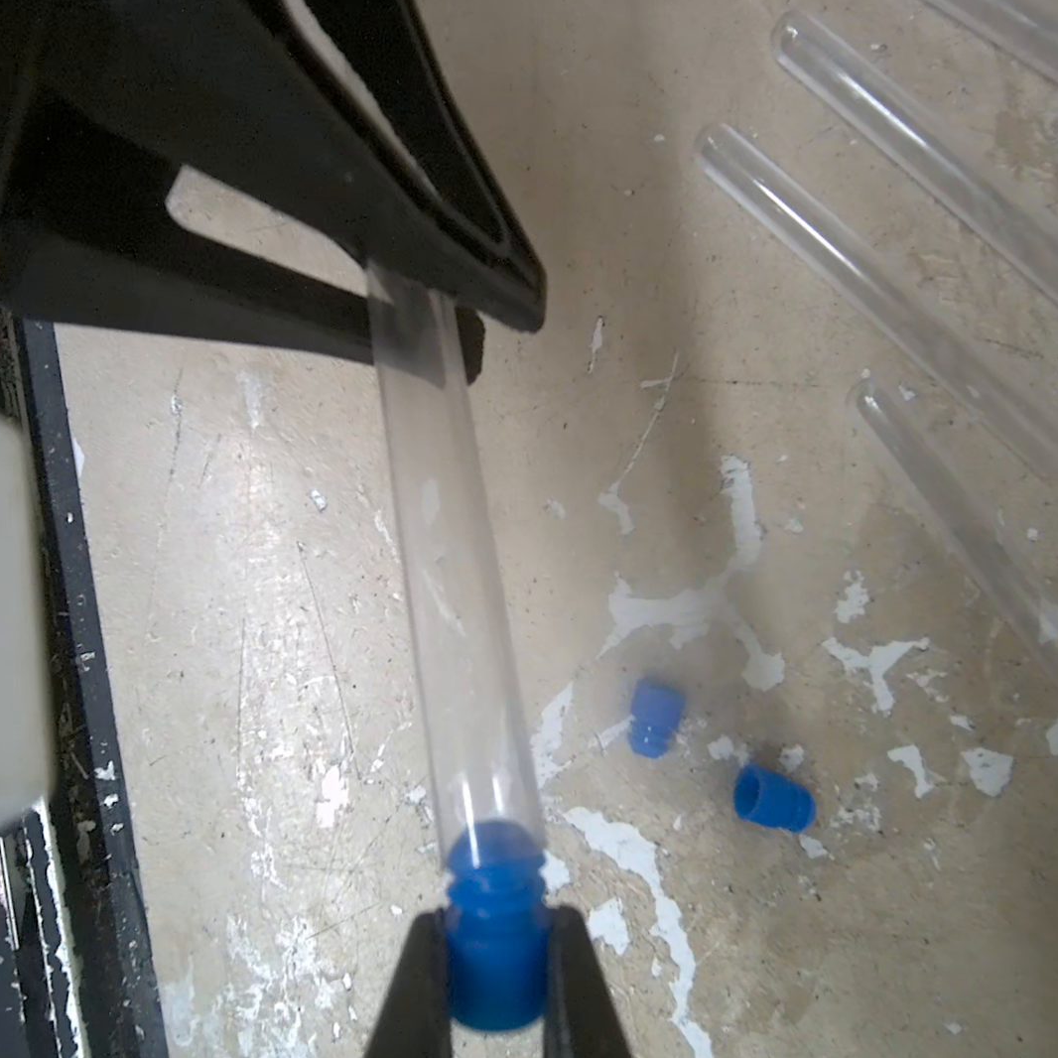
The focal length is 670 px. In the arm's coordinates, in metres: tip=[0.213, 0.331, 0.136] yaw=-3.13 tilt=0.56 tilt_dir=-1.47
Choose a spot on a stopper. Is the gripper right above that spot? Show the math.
Stopper: at (497, 976)
Spot straight below the gripper: (489, 954)
Offset right in the image ≈ 0.001 m
Offset up in the image ≈ 0.003 m
Image right, in the arm's axes = (cos(yaw), sin(yaw)) = (cos(-3.13), sin(-3.13)) = (-1.000, -0.012)
Image up, in the arm's axes = (-sin(yaw), cos(yaw)) = (0.012, -1.000)
Move = offset right · image right + offset up · image up = 0.001 · (-1.000, -0.012) + 0.003 · (0.012, -1.000) = (-0.001, -0.003) m
Target = tip + move = (0.213, 0.331) + (-0.001, -0.003) = (0.212, 0.328) m
Distance to move = √((-0.001)² + (-0.003)²) = 0.003 m
Lined up (within 0.02 m)? 0.003 < 0.02, so yes
